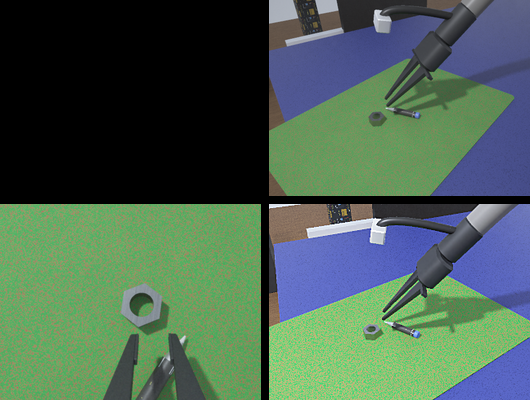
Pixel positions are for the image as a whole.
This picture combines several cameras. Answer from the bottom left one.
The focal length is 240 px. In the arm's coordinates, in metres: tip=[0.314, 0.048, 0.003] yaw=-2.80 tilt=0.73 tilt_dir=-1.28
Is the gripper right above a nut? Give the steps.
Nut: at (138, 293)
Where the gripper would land if lowered straight down: (151, 337)
Error right in the picture ≈ -0.011 m
Error up in the picture ≈ 0.036 m
Picture right, in the arm's axes = (cos(yaw), sin(yaw)) = (cos(-2.80), sin(-2.80)) = (-0.942, -0.335)
Picture up, in the arm's axes = (-sin(yaw), cos(yaw)) = (0.335, -0.942)
Move = error right × picture right + error up × picture up = -0.011 × (-0.942, -0.335) + 0.036 × (0.335, -0.942) = (0.022, -0.030) m
Goal = tip + move = (0.314, 0.048) + (0.022, -0.030) = (0.336, 0.018) m
Distance to move = √(0.022² + (-0.030)²) = 0.037 m
Lined up (within 0.02 m)? 0.037 ≥ 0.02, so no
